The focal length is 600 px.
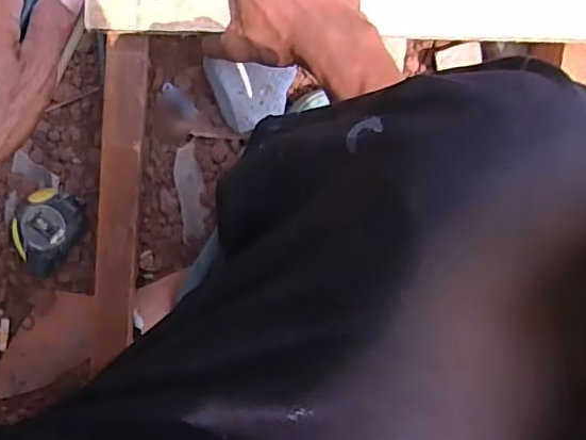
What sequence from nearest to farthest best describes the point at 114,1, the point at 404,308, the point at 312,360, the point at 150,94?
1. the point at 404,308
2. the point at 312,360
3. the point at 114,1
4. the point at 150,94

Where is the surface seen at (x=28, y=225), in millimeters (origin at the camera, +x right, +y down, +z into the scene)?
(-256, 6, 545)

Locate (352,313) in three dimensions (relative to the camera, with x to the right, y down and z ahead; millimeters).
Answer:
(15, 26, 174)

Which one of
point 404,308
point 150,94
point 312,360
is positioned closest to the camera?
point 404,308

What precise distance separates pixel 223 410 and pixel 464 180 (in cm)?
11.8

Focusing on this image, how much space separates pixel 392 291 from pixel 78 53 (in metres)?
0.519

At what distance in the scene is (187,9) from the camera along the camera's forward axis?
18.09 inches

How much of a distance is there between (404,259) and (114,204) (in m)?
0.390

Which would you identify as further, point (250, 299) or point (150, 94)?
point (150, 94)

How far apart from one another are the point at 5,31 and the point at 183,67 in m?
0.316

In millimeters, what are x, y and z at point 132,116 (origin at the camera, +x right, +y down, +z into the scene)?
(-139, -89, 497)

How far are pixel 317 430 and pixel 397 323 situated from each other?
5.0cm

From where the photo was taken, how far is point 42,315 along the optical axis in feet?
2.000

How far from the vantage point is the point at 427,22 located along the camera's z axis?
49.4 centimetres

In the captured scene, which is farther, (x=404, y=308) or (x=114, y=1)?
(x=114, y=1)

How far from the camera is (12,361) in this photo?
0.604m

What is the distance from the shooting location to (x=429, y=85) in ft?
0.608

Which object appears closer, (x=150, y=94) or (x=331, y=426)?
(x=331, y=426)

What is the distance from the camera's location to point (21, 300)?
603 mm

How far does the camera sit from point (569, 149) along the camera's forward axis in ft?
0.524

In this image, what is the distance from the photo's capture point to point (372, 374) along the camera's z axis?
0.174 meters

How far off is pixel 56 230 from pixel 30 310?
4.64 inches

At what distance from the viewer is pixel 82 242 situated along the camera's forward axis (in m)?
0.602
